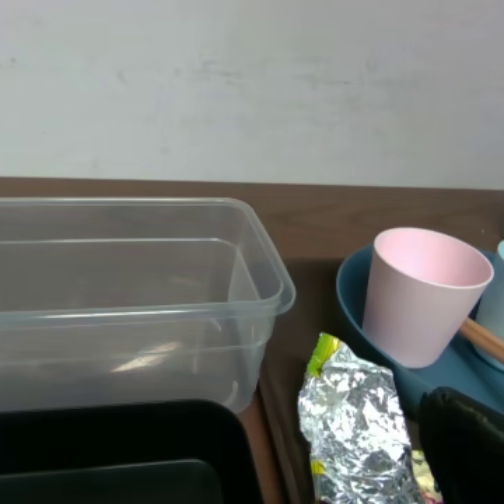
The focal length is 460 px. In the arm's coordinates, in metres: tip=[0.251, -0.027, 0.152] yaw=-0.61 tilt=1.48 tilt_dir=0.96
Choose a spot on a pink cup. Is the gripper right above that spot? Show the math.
Pink cup: at (424, 287)
Spot straight below the gripper: below the image
Offset right in the image: about 0.144 m
Offset up in the image: about 0.166 m
Image right, in the arm's axes = (cos(yaw), sin(yaw)) = (cos(-0.61), sin(-0.61)) = (0.820, -0.573)
Image up, in the arm's axes = (-sin(yaw), cos(yaw)) = (0.573, 0.820)
Move = offset right * image right + offset up * image up = 0.144 * (0.820, -0.573) + 0.166 * (0.573, 0.820) = (0.213, 0.054) m
Goal = tip + move = (0.251, -0.027) + (0.213, 0.054) = (0.464, 0.027) m
Distance to move = sqrt(0.213^2 + 0.054^2) = 0.220 m
Lined up (within 0.02 m)? 0.220 >= 0.02, so no
